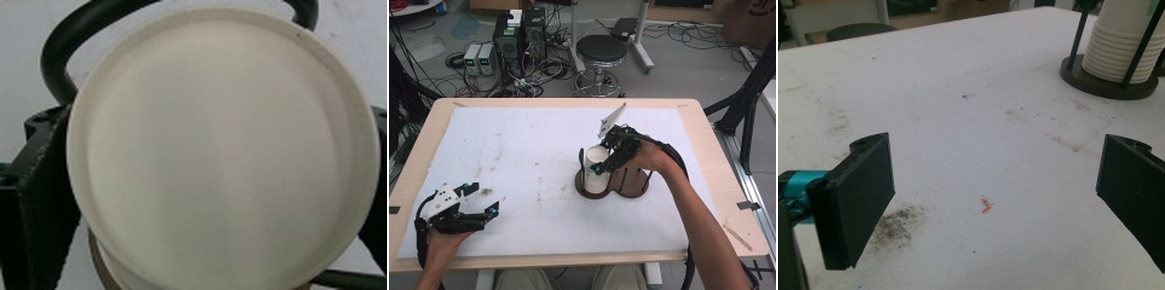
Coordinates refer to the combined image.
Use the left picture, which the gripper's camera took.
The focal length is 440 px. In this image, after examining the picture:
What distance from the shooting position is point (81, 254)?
20.2 centimetres

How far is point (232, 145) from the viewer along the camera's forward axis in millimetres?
76

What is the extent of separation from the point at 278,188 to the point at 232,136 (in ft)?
0.04

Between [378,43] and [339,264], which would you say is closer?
[339,264]

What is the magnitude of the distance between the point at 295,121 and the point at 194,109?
18 mm

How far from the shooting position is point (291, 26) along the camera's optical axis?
7.9 cm

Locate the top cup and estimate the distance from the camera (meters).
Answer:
(222, 160), 0.075 meters

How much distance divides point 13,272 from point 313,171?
0.182 ft

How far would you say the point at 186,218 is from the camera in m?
0.07

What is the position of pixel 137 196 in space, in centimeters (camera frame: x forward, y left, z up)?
(7.4, 0.9, -0.9)

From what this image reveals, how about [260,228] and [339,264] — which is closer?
[260,228]

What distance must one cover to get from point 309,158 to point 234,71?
0.02 metres

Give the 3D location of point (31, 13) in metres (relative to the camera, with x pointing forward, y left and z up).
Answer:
(0.237, 0.089, 0.072)

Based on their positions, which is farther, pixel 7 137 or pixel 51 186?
pixel 7 137

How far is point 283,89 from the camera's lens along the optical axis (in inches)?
3.13

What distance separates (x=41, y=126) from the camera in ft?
0.31

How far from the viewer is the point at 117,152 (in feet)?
0.25

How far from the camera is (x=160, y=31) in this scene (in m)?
0.08
